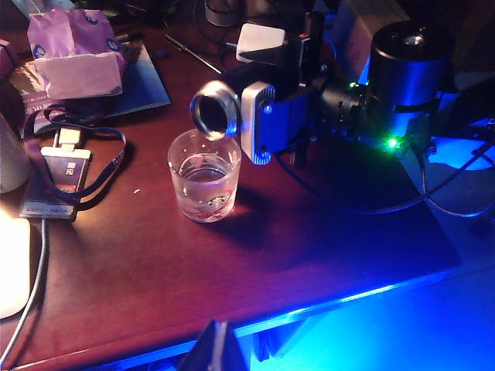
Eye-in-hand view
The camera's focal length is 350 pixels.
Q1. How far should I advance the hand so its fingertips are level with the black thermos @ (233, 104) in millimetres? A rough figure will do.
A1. 250 mm

